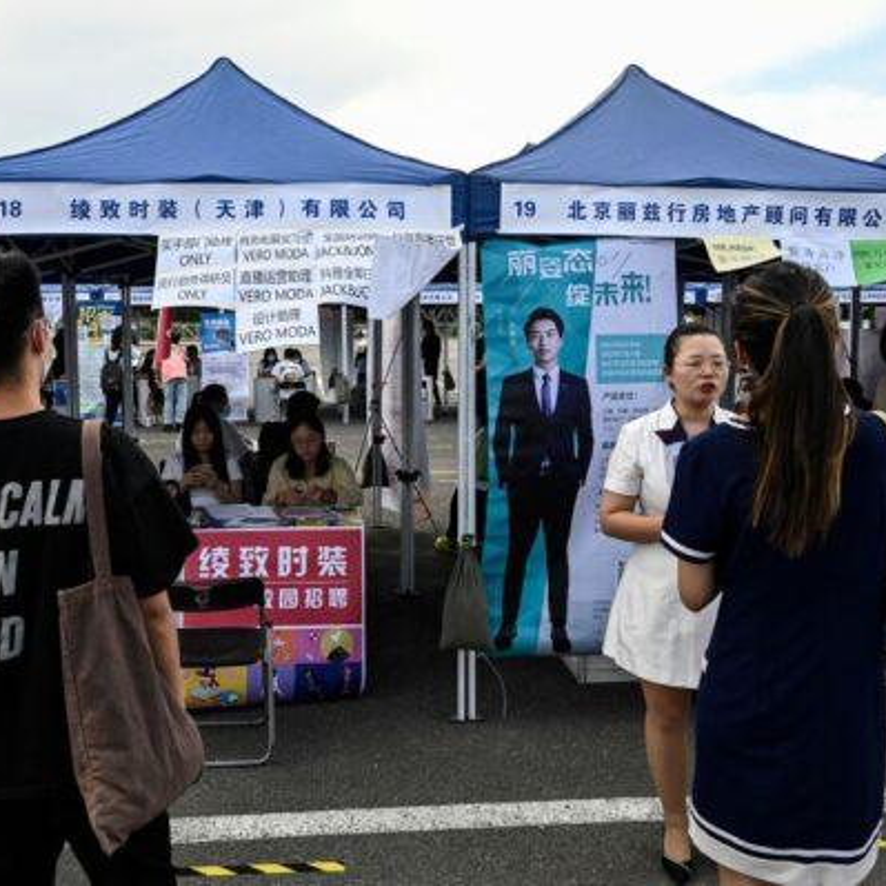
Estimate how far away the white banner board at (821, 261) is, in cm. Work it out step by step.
Opposite edges: (782, 257), (853, 261)
Real size ≈ 32.8 cm
Apparent size = √((853 − 782)² + (261 − 257)²) = 71 px
Focal length ≈ 1180 px
Distance = focal length × real size ÷ apparent size = 1180 × 32.8 ÷ 71 = 545.1 cm
